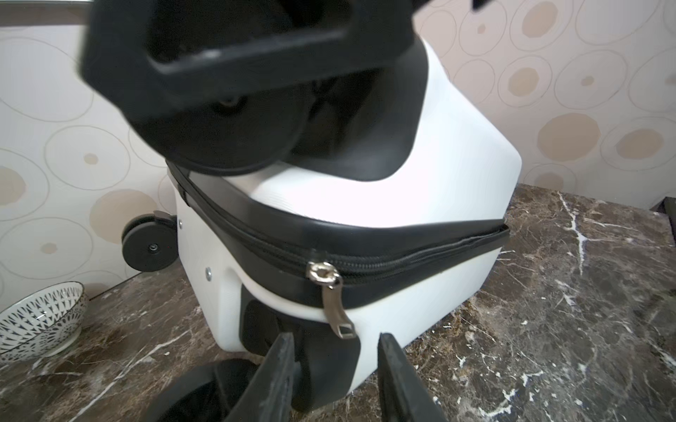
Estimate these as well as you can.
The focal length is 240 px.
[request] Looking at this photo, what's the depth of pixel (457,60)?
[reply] Close to 0.644 meters.
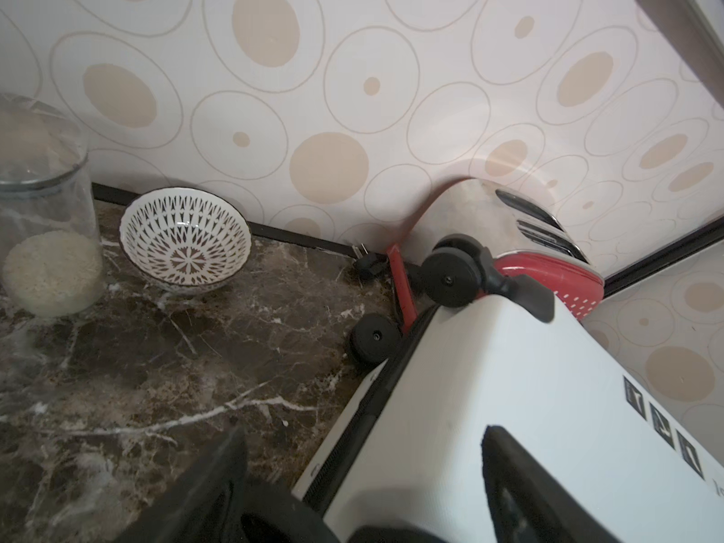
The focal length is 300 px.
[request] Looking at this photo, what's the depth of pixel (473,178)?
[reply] Close to 0.424 meters.
